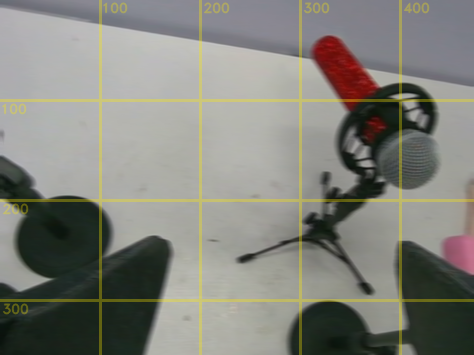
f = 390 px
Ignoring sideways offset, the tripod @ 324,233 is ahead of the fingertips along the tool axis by 21.8 cm.
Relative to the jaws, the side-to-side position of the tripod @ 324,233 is 4.3 cm right.
